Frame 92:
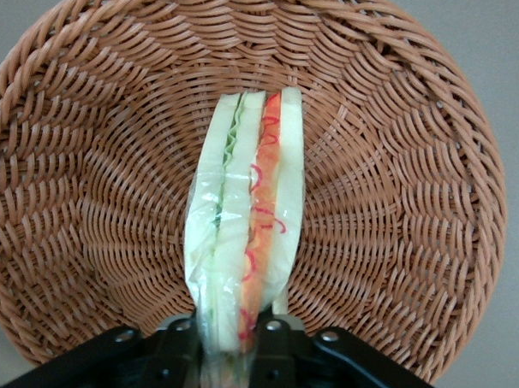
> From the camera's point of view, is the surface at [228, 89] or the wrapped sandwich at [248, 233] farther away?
The surface at [228, 89].
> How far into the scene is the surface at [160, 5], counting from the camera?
0.157 m.
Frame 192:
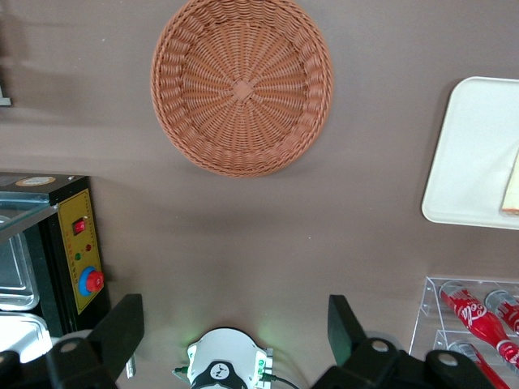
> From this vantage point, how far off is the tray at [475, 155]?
0.568 m.
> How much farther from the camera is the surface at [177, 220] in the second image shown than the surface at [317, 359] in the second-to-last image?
0.541 m.
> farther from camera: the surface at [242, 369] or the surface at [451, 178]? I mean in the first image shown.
The surface at [451, 178].
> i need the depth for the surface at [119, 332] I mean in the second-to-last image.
0.112 m.
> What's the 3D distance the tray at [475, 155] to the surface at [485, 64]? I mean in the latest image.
0.153 m.
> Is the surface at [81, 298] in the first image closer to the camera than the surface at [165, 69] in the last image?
Yes.
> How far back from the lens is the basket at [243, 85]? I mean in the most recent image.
0.539 m.
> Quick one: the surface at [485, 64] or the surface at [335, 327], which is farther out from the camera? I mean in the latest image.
The surface at [485, 64].
